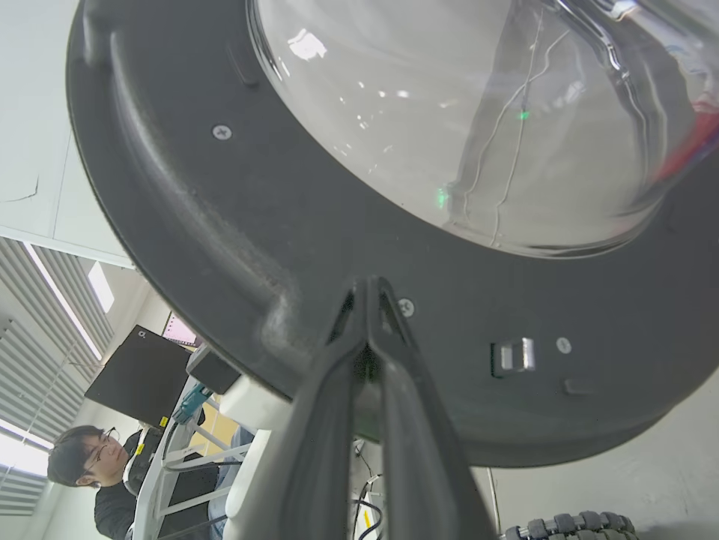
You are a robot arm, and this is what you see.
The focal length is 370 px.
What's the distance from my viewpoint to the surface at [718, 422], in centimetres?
45.3 cm
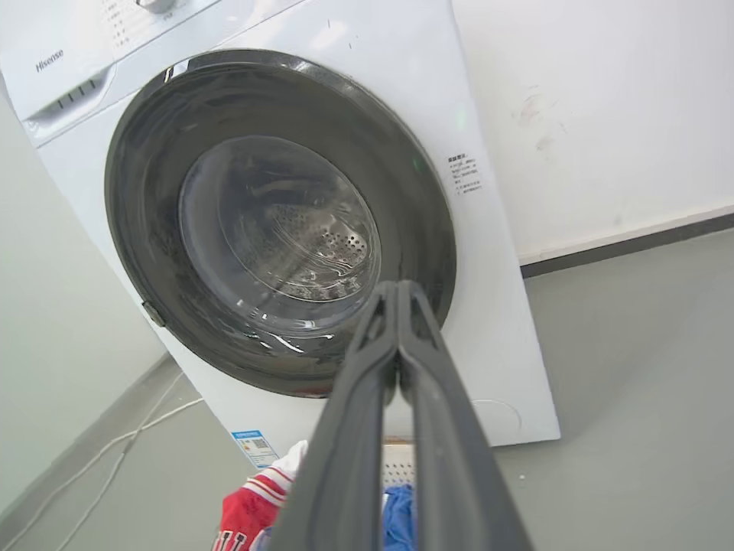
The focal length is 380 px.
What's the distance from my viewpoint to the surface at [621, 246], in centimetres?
99.7 cm
